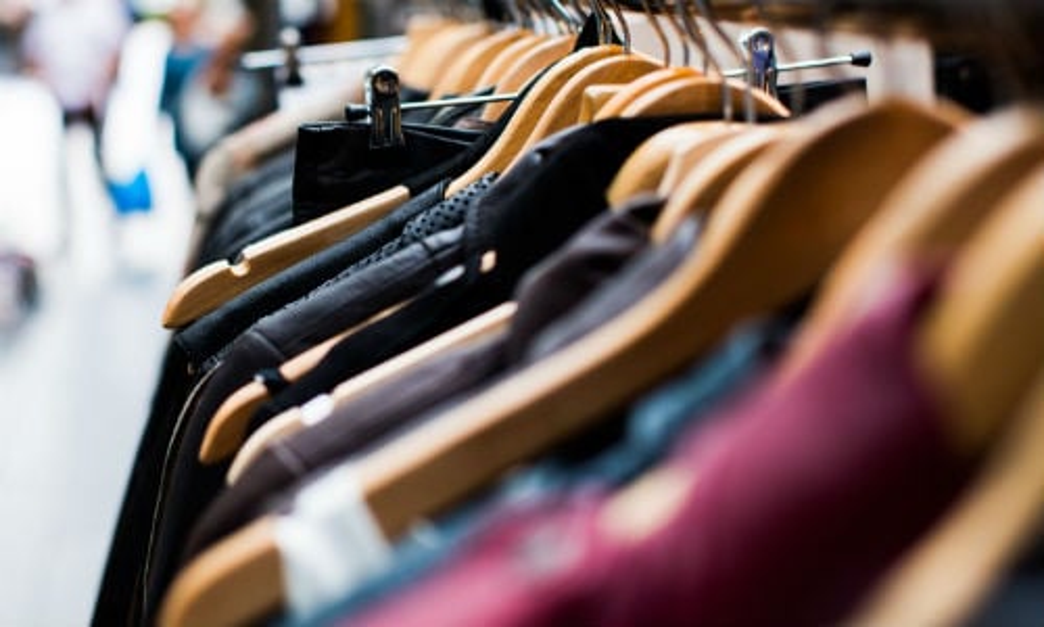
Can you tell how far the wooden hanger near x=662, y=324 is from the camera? I'd estimate 59.9 centimetres.
